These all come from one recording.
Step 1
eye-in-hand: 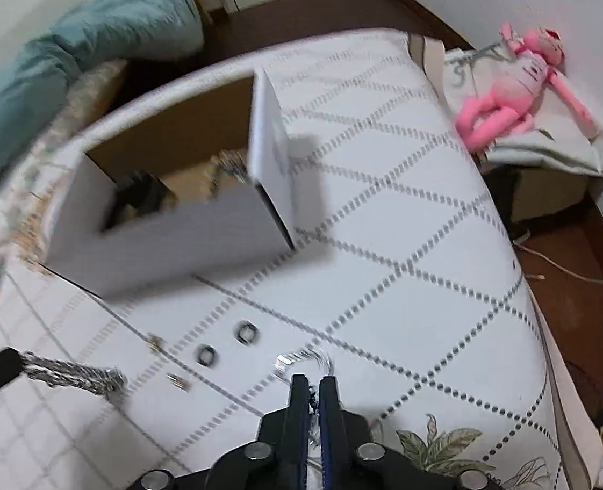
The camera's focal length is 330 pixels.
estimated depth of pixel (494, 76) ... 59.2 centimetres
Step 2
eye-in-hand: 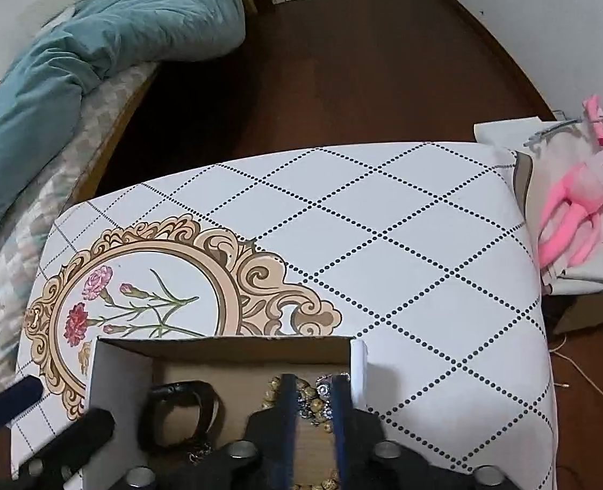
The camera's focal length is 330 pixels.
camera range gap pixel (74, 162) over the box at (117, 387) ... 27.8 centimetres
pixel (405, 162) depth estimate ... 27.9 centimetres
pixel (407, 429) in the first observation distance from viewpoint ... 14.4 centimetres
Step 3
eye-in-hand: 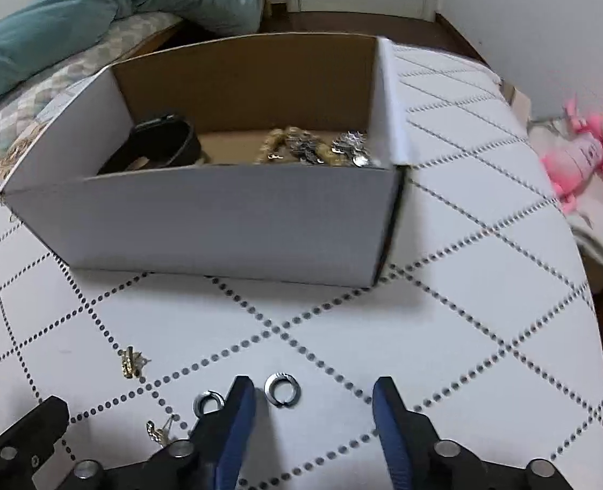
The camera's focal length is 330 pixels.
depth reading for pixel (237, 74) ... 18.1 centimetres
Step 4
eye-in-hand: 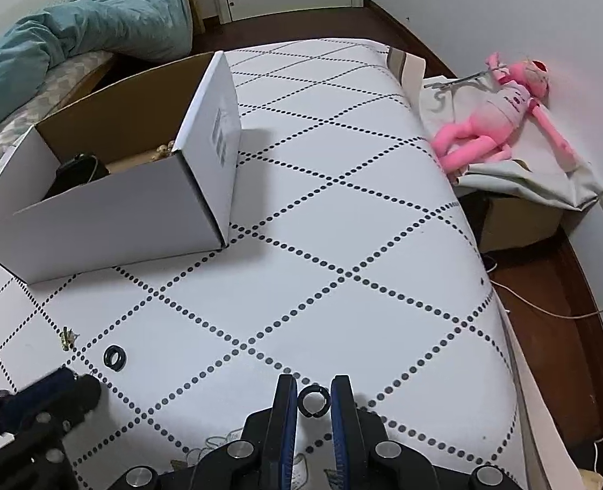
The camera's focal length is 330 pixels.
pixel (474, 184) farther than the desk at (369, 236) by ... 28.4 centimetres
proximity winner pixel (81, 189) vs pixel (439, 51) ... pixel (81, 189)
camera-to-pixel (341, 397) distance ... 9.4 centimetres
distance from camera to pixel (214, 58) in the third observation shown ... 17.2 centimetres
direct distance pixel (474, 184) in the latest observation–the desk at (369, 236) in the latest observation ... 37.7 centimetres
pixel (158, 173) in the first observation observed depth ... 28.3 centimetres
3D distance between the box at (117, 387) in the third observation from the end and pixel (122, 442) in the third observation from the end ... 4.2 centimetres
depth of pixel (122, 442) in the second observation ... 18.3 centimetres
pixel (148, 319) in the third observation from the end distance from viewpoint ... 26.6 centimetres
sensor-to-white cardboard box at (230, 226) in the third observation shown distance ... 11.8 centimetres
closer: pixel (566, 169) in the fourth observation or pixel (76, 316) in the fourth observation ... pixel (76, 316) in the fourth observation
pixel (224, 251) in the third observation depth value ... 13.3 centimetres
